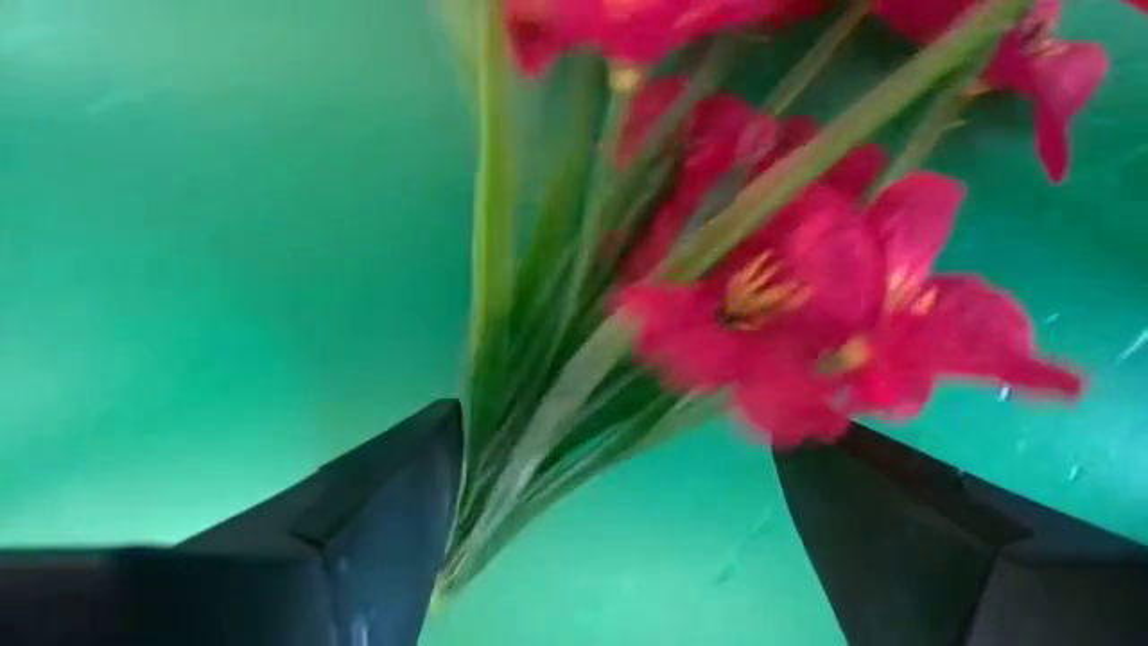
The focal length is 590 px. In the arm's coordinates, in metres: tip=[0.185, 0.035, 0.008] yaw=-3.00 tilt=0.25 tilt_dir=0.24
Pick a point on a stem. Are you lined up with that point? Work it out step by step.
Stem: pixel (815, 61)
Where the gripper would land: (628, 423)
Offset right in the picture ≈ 0.026 m
Offset up in the picture ≈ 0.062 m
Picture right, in the arm's axes = (cos(yaw), sin(yaw)) = (cos(-3.00), sin(-3.00)) = (-0.990, -0.141)
Picture up, in the arm's axes = (-sin(yaw), cos(yaw)) = (0.141, -0.990)
Move = offset right · picture right + offset up · picture up = 0.026 · (-0.990, -0.141) + 0.062 · (0.141, -0.990) = (-0.017, -0.065) m
Target = tip + move = (0.185, 0.035) + (-0.017, -0.065) = (0.168, -0.030) m
Length of the move = √((-0.017)² + (-0.065)²) = 0.067 m
Lined up (within 0.02 m)? 0.067 ≥ 0.02, so no
